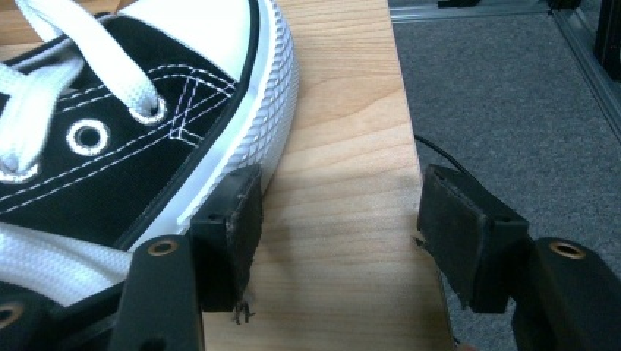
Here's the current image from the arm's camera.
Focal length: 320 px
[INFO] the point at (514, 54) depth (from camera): 92.0 centimeters
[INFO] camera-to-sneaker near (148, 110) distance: 10.0 centimeters
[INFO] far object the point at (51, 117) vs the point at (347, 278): the point at (347, 278)
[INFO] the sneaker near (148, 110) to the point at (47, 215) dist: 4.0 centimeters
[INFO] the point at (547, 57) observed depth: 90.2 centimeters
